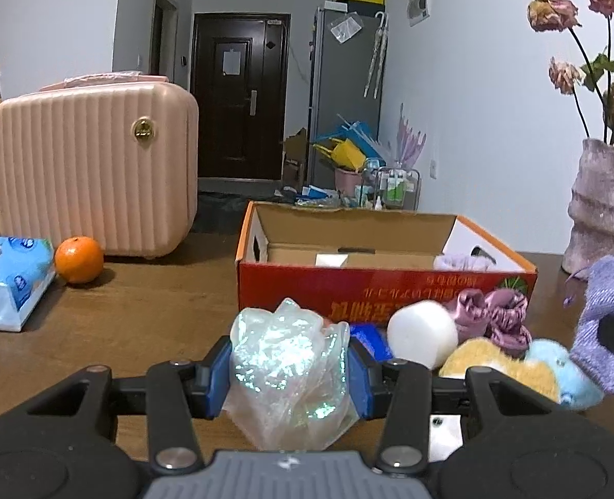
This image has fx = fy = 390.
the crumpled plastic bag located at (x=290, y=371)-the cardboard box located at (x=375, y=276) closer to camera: The crumpled plastic bag
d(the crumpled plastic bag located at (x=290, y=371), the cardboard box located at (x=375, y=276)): 0.237 metres
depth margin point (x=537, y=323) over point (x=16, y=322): 0.111 metres
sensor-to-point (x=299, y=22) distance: 4.147 metres
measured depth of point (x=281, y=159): 4.813 metres
